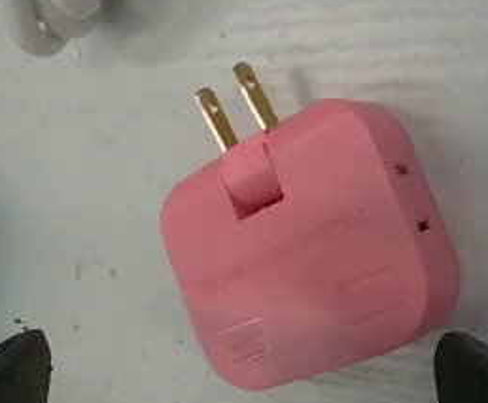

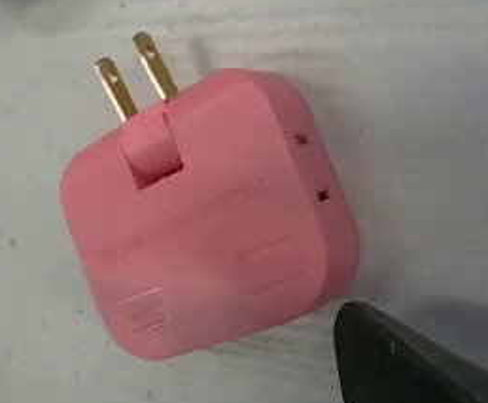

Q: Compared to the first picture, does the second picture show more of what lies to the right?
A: yes
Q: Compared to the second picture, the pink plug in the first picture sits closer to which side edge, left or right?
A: right
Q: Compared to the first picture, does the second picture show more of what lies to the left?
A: no
